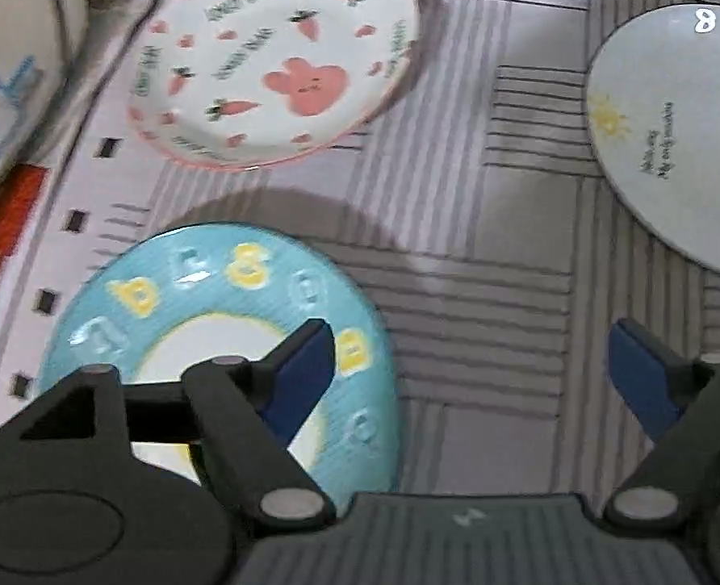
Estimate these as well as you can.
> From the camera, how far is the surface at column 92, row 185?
Approx. 377 mm
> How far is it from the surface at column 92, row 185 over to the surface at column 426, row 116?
Approx. 228 mm
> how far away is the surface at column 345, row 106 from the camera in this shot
Approx. 356 mm
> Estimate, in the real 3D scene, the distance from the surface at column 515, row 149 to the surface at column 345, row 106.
Approx. 107 mm
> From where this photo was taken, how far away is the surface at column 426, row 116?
Approx. 353 mm
